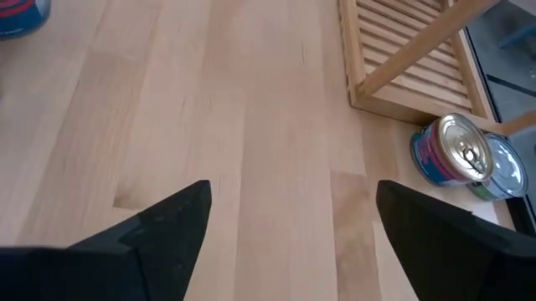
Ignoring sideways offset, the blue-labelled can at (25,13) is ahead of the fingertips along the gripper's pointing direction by 127 millimeters.
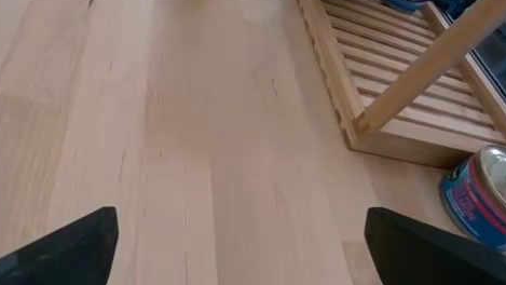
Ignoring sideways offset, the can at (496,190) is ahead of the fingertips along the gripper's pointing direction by 145 millimeters.
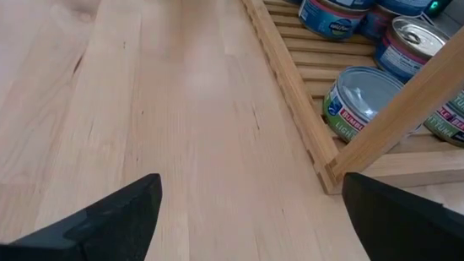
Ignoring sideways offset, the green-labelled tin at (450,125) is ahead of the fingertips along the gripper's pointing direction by 176 millimeters.
